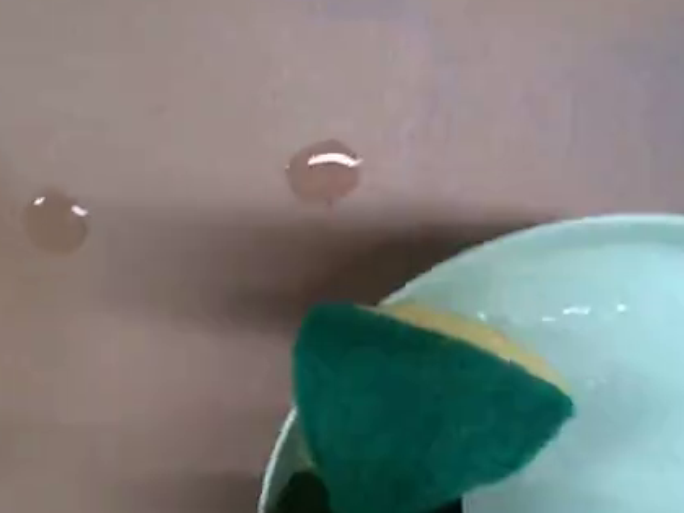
| the surface at 668,461 → the sponge located at 414,416 length (millimetres) | 87 |
| est. distance the surface at 639,17 to the surface at 362,61 (millimetres) | 70 |
| the surface at 111,96 observed depth (millimetres) | 173 |
| range to the surface at 339,67 (millimetres) | 165 |
| range the surface at 321,445 to the surface at 111,96 (millimetres) | 107 |
| the surface at 639,17 rearward offset from the sponge located at 414,416 (millimetres) | 31 |
| the surface at 321,445 z distance from camera (millimetres) | 124 |
| camera depth of the surface at 534,10 (millimetres) | 157 |
